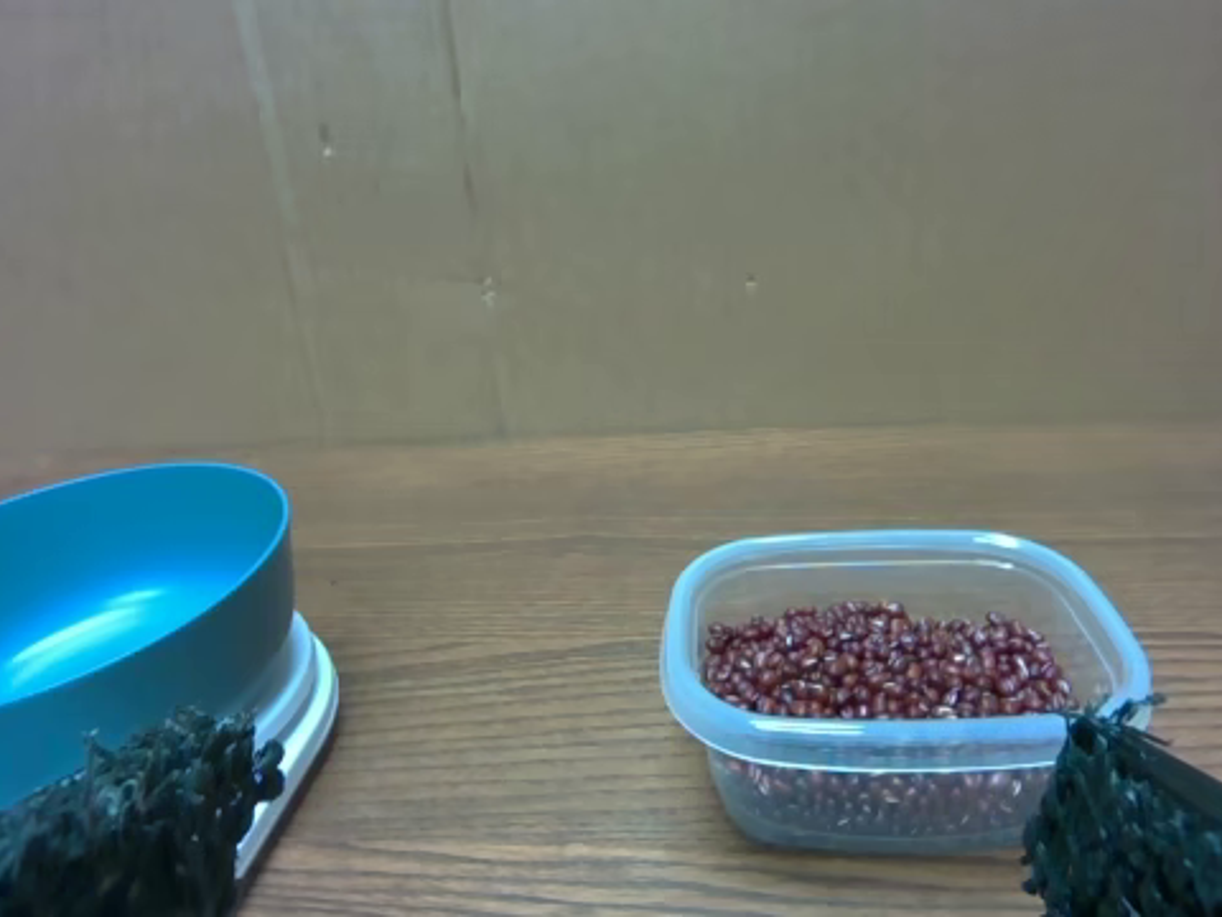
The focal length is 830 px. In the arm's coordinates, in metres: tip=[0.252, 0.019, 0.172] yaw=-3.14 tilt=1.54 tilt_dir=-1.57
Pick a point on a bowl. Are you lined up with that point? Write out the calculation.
Bowl: at (85, 610)
Spot straight below the gripper: below the image
Error right in the image ~ -0.270 m
Error up in the image ~ 0.230 m
Image right, in the arm's axes = (cos(yaw), sin(yaw)) = (cos(-3.14), sin(-3.14)) = (-1.000, -0.002)
Image up, in the arm's axes = (-sin(yaw), cos(yaw)) = (0.002, -1.000)
Move = error right * image right + error up * image up = -0.270 * (-1.000, -0.002) + 0.230 * (0.002, -1.000) = (0.270, -0.229) m
Goal = tip + move = (0.252, 0.019) + (0.270, -0.229) = (0.522, -0.210) m
Length of the move = sqrt(0.270**2 + (-0.229)**2) = 0.354 m
Lined up (within 0.02 m)? 0.354 >= 0.02, so no
